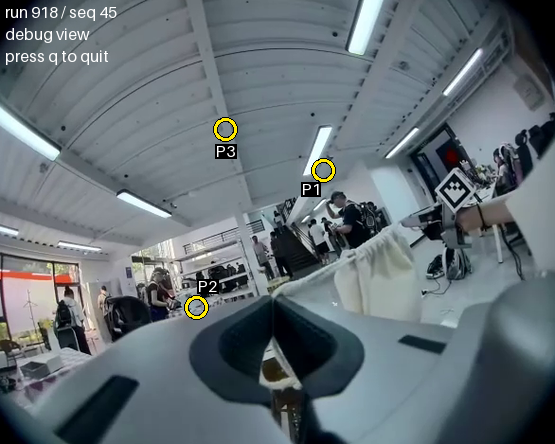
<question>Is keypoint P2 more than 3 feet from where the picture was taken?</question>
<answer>Yep.</answer>
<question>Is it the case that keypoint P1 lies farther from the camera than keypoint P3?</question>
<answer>Yep.</answer>
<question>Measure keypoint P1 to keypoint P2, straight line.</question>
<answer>13.2 feet.</answer>
